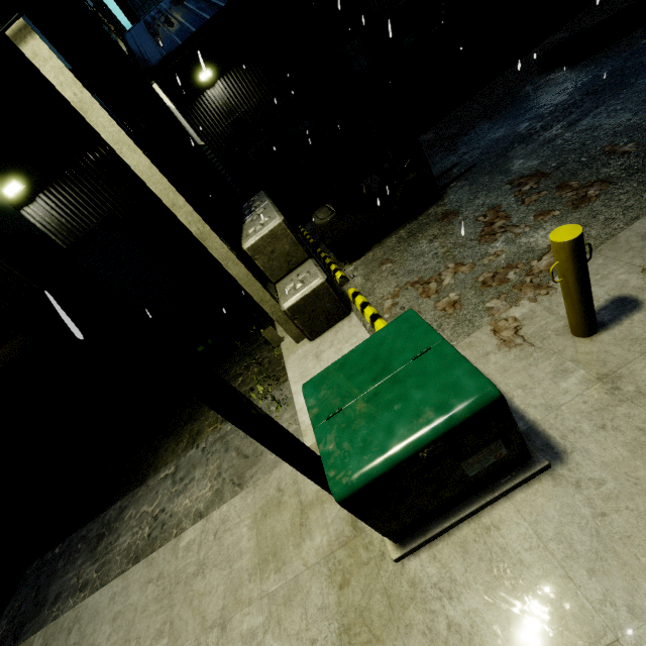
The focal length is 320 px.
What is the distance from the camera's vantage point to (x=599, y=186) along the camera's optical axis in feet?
15.1

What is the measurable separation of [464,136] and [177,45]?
7.85m

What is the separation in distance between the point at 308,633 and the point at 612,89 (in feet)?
31.6

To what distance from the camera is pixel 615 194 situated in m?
4.33

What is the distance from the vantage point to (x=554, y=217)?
15.3 ft

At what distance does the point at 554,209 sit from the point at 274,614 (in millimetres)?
6126

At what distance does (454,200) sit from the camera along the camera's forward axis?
6.59 m

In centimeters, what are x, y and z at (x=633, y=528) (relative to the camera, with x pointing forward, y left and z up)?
(212, -204, -135)

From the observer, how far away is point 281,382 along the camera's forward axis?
21.7 feet

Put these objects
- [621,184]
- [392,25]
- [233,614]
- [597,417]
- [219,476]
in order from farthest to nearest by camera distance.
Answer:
[392,25] → [219,476] → [621,184] → [233,614] → [597,417]

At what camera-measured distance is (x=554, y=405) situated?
288 centimetres

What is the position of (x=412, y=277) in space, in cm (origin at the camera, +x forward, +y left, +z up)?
(562, -155, 80)

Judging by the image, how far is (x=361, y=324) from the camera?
18.6ft

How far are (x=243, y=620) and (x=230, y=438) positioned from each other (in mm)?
3305

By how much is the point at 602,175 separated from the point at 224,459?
754 cm

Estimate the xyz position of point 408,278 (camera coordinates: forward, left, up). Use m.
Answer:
(5.67, -1.50, 0.79)

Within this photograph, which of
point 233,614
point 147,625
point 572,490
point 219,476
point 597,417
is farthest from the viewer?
point 219,476

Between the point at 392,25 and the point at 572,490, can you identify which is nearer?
the point at 572,490

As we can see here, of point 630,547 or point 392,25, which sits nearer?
point 630,547

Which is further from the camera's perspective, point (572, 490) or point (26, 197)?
point (26, 197)

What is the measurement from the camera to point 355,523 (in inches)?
124

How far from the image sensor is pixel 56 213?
9398 millimetres

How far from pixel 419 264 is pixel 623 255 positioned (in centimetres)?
275
